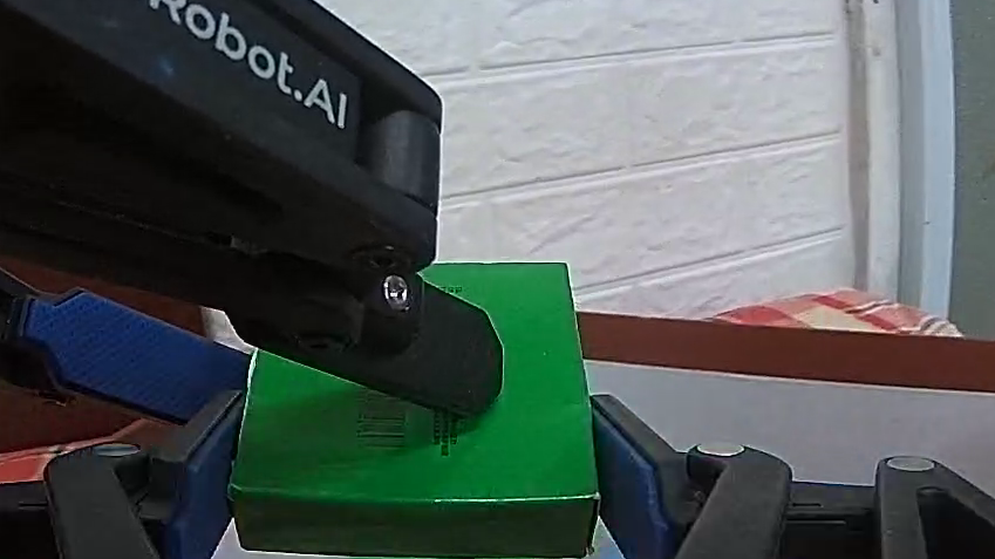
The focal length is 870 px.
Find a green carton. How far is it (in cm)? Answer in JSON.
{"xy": [413, 447], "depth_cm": 11.6}
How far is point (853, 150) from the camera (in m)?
0.585
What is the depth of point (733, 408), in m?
0.245
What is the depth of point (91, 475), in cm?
8.7
